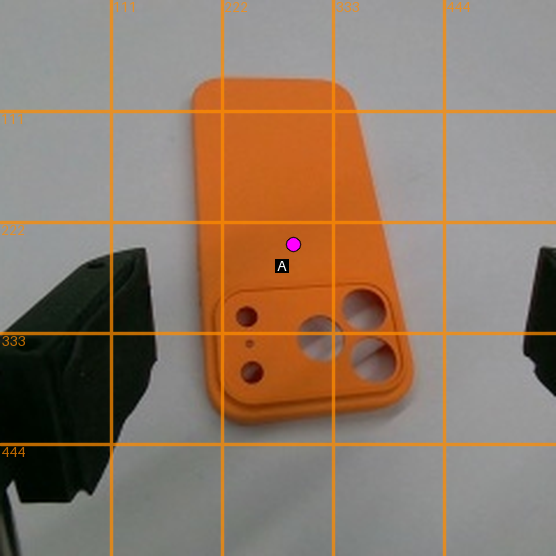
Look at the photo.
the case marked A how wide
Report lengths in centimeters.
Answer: around 7.6 centimetres
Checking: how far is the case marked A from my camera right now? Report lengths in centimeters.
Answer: around 19.9 centimetres
